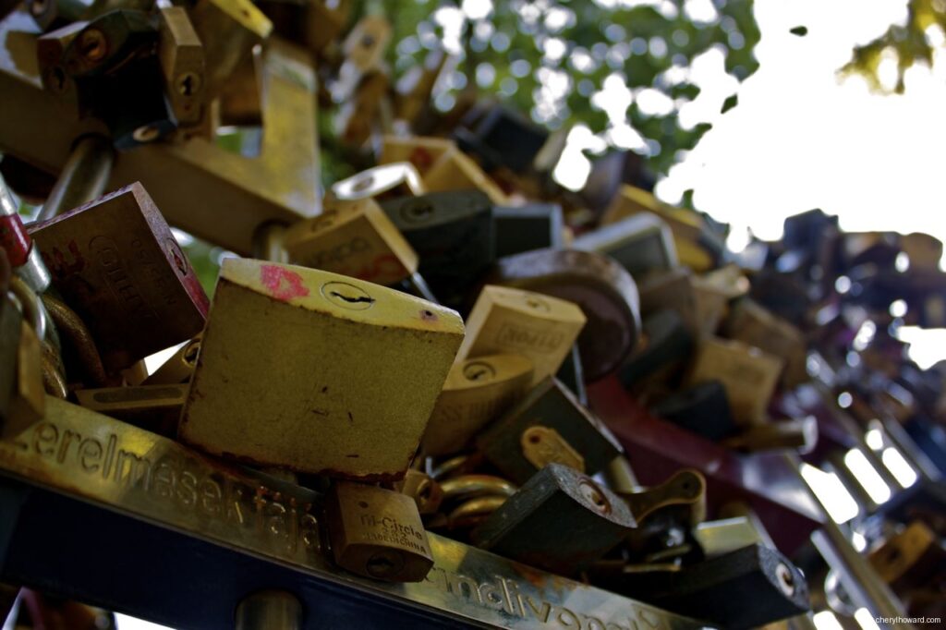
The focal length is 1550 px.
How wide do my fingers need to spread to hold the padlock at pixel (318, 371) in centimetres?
about 4.8cm
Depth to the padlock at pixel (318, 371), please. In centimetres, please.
about 29.5cm
